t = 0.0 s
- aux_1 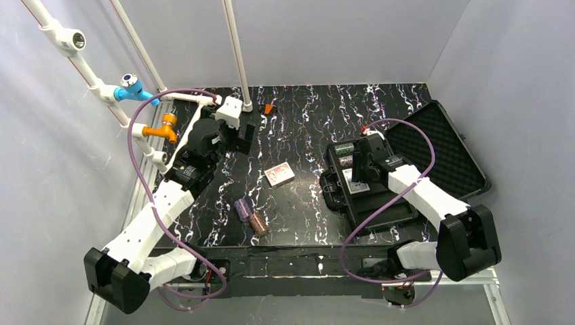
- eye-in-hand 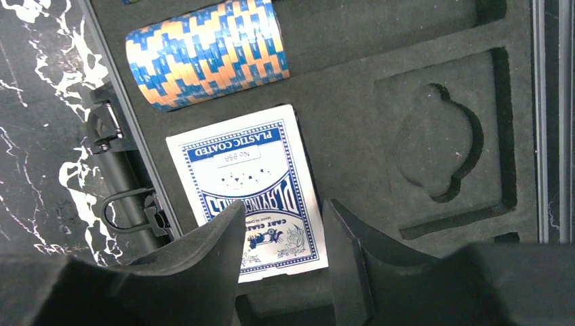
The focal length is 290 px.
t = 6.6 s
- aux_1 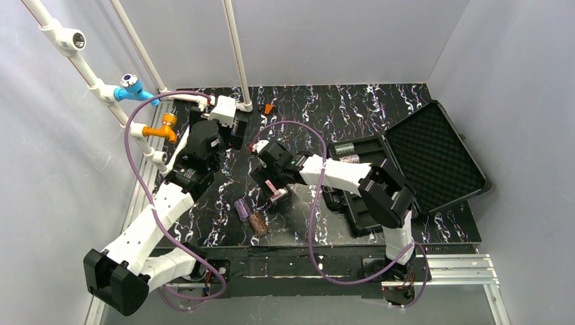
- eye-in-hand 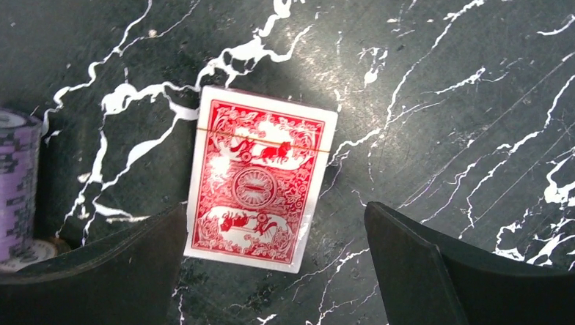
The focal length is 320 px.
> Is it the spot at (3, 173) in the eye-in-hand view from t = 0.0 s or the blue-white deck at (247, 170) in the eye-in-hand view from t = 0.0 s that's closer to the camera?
the blue-white deck at (247, 170) in the eye-in-hand view from t = 0.0 s
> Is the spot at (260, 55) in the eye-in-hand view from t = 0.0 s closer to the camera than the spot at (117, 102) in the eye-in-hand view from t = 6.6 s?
yes
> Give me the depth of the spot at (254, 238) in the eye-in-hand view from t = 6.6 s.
about 167 millimeters
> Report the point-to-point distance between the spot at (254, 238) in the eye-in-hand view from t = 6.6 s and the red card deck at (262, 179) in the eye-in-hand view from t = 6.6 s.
about 33 millimeters
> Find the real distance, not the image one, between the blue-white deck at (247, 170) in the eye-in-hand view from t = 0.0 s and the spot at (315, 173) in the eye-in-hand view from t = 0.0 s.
about 36 millimeters
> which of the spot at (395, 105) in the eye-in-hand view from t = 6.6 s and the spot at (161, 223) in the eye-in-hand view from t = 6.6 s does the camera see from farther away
the spot at (395, 105) in the eye-in-hand view from t = 6.6 s
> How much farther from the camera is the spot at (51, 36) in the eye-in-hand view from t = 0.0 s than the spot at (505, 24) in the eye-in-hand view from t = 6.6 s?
25 millimeters
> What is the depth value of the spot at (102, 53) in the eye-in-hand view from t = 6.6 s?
about 156 millimeters
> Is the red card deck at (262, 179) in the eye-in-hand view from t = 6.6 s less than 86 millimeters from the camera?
no
